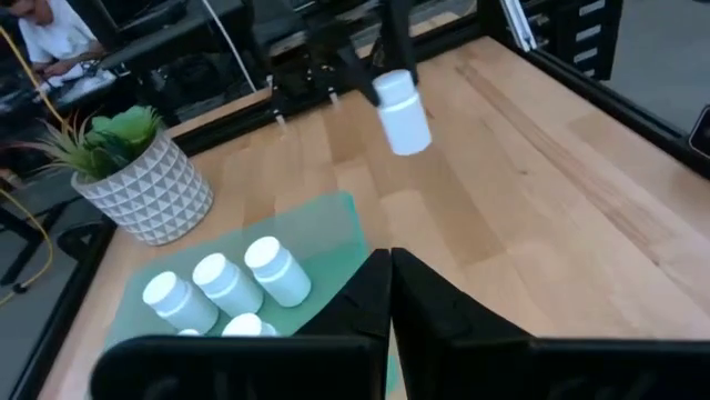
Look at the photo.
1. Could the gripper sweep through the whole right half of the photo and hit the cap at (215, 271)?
no
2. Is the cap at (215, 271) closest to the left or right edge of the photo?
left
